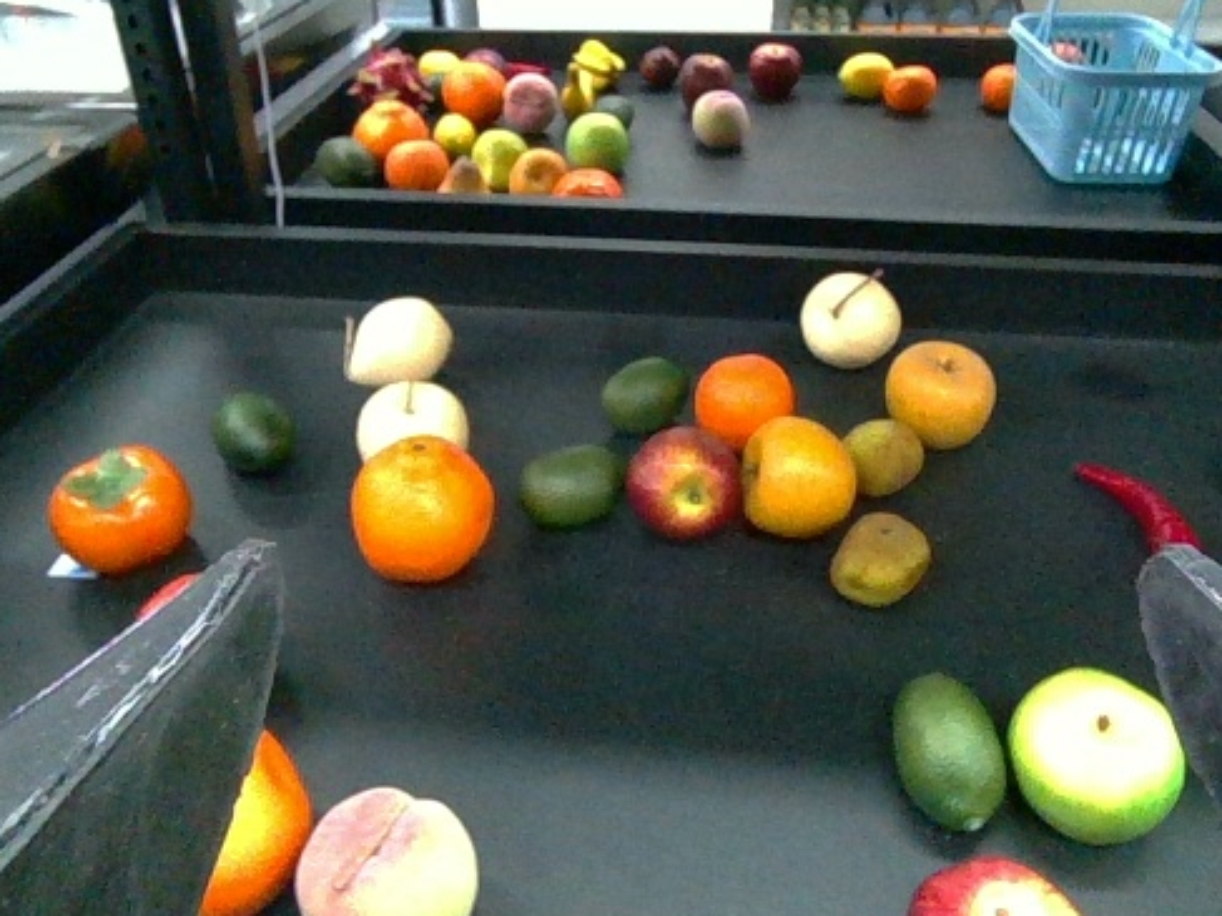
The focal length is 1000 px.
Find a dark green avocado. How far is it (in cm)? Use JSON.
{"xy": [947, 749], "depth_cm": 52.7}
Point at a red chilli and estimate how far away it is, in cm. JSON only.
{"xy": [1135, 505], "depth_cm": 72.9}
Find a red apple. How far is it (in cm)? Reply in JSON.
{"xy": [686, 483], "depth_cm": 70.3}
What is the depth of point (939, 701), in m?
0.552
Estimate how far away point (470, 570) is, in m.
0.701
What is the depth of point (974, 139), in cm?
142.6
